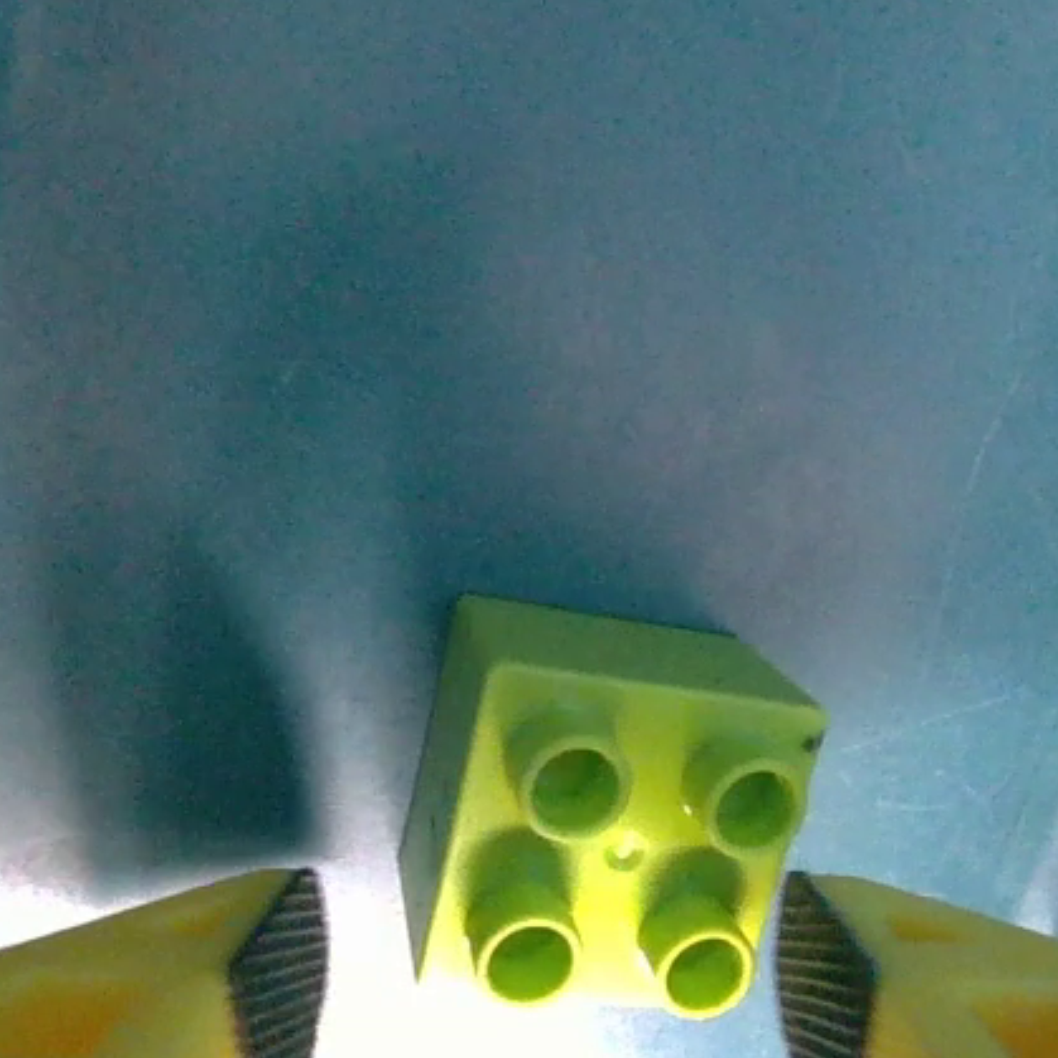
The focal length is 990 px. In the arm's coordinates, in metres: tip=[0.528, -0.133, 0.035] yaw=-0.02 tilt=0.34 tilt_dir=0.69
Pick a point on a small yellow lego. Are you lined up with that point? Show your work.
Small yellow lego: pixel (607, 809)
Where the gripper would land: (551, 922)
Error right in the image: about 0.003 m
Error up in the image: about 0.016 m
Image right, in the arm's axes = (cos(yaw), sin(yaw)) = (cos(-0.02), sin(-0.02)) = (1.000, -0.020)
Image up, in the arm's axes = (-sin(yaw), cos(yaw)) = (0.020, 1.000)
Move = error right * image right + error up * image up = 0.003 * (1.000, -0.020) + 0.016 * (0.020, 1.000) = (0.003, 0.016) m
Target = tip + move = (0.528, -0.133) + (0.003, 0.016) = (0.531, -0.117) m
Length of the move = sqrt(0.003^2 + 0.016^2) = 0.016 m
Lined up (within 0.02 m)? 0.016 < 0.02, so yes
